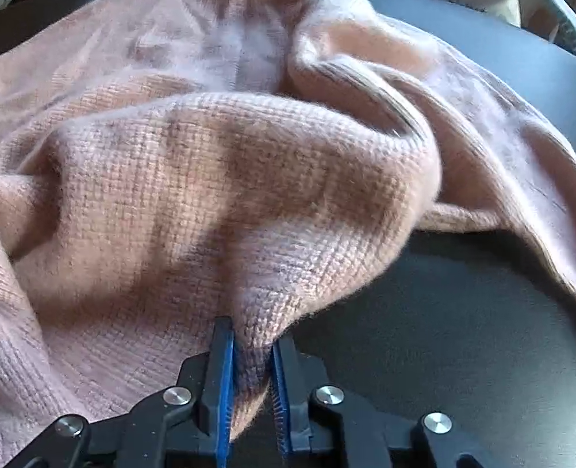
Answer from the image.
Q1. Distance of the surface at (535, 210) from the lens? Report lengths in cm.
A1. Roughly 18.0 centimeters

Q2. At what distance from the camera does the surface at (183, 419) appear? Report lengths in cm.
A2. Roughly 7.1 centimeters

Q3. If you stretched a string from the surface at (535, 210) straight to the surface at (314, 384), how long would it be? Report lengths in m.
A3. Roughly 0.183 meters

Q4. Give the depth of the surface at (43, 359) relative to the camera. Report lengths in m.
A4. Roughly 0.112 meters

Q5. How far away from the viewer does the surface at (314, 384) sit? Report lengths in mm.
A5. Roughly 86 millimeters

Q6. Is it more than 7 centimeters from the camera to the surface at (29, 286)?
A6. Yes

